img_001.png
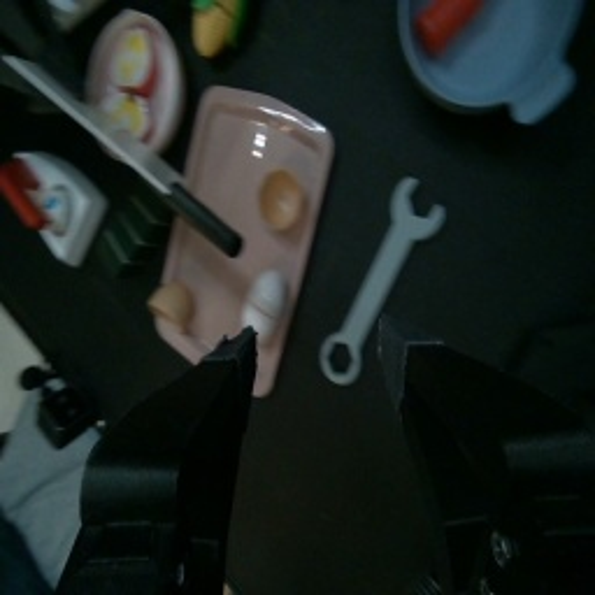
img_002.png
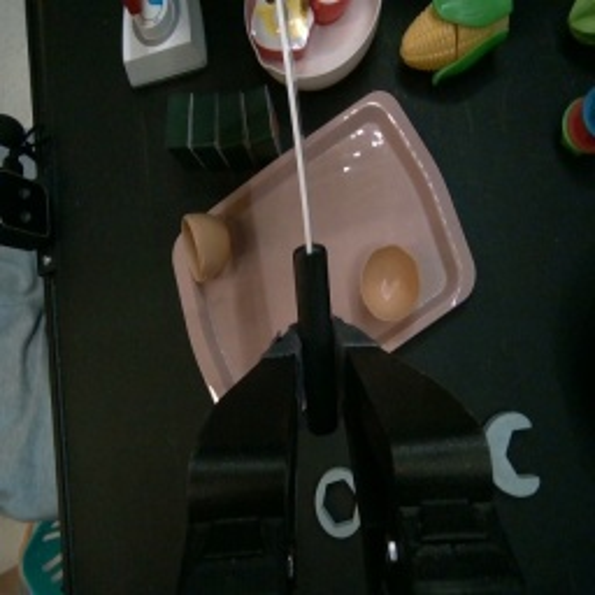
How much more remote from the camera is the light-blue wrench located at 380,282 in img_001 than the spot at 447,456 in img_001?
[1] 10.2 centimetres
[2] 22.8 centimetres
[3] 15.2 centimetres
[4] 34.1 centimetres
[2] 22.8 centimetres

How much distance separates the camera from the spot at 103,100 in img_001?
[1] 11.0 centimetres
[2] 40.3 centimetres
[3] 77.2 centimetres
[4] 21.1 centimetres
[2] 40.3 centimetres

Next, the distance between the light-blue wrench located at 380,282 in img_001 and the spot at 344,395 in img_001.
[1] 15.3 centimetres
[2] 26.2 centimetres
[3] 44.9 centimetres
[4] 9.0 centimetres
[4] 9.0 centimetres

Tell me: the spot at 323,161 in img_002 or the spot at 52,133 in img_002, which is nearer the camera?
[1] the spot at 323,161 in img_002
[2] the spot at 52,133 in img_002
[1] the spot at 323,161 in img_002

